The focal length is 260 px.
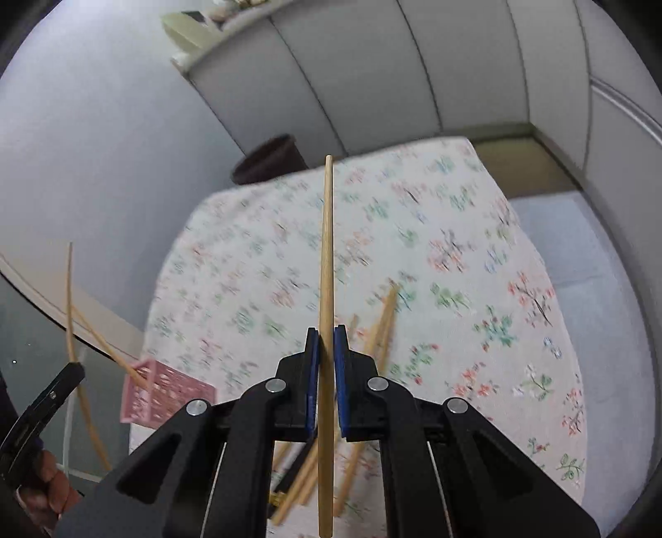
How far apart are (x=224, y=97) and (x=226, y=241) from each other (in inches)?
28.67

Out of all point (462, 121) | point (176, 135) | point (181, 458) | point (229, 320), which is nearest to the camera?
point (181, 458)

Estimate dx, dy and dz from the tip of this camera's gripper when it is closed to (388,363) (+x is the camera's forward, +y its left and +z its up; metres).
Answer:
(0.095, -0.057, -0.048)

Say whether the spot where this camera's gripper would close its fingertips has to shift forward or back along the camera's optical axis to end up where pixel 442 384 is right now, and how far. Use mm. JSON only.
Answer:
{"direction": "forward", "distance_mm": 61}

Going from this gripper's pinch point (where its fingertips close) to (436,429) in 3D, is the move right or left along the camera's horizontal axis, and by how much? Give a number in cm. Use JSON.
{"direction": "right", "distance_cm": 3.3}

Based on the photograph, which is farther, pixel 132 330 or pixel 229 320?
pixel 132 330

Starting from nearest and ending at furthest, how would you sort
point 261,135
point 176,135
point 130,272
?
point 130,272, point 176,135, point 261,135

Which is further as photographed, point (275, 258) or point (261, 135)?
point (261, 135)

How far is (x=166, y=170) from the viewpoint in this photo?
2.092ft

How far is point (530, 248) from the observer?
213mm

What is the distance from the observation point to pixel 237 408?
65 mm

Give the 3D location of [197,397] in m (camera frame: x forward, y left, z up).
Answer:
(0.257, 0.157, -0.150)

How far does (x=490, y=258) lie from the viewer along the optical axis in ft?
0.752

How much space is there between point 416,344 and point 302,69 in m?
0.915

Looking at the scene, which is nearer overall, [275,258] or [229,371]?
[229,371]

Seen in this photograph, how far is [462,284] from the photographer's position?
0.231 meters

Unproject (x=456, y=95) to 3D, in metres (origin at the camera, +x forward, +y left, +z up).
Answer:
(0.664, -0.470, 0.646)

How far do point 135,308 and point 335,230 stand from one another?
1.794 feet

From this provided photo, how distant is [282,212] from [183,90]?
795 millimetres

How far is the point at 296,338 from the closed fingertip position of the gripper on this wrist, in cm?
16.3

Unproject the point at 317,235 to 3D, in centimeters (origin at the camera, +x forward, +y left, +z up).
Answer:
(36.5, 1.3, 5.5)

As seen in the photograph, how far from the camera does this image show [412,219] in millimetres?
305

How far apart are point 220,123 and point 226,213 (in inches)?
25.86

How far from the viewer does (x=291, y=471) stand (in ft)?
0.631

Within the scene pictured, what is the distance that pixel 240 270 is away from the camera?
1.313ft

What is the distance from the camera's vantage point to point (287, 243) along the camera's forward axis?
0.385 m

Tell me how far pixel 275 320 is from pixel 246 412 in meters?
0.253
